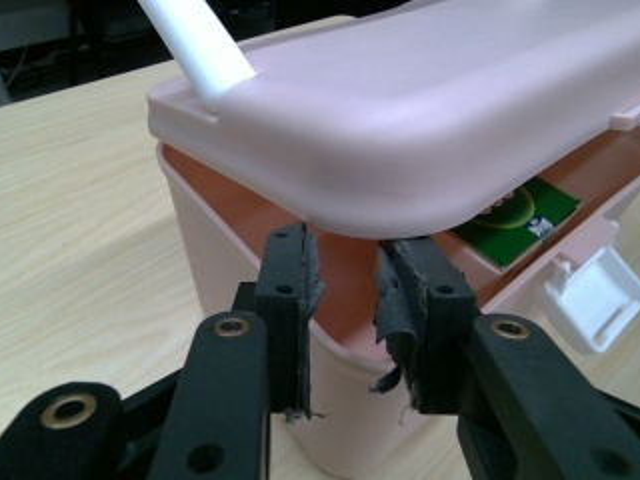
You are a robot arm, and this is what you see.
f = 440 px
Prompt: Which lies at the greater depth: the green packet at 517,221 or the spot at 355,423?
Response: The green packet at 517,221.

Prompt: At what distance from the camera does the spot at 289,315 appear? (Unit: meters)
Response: 0.076 meters.

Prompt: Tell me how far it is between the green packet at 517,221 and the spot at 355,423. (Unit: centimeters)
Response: 15.1 centimeters.

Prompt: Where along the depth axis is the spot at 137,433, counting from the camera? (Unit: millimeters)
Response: 64 millimeters.

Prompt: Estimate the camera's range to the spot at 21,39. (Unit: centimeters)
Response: 134.4 centimeters.

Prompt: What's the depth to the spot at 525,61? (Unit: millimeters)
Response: 125 millimeters.

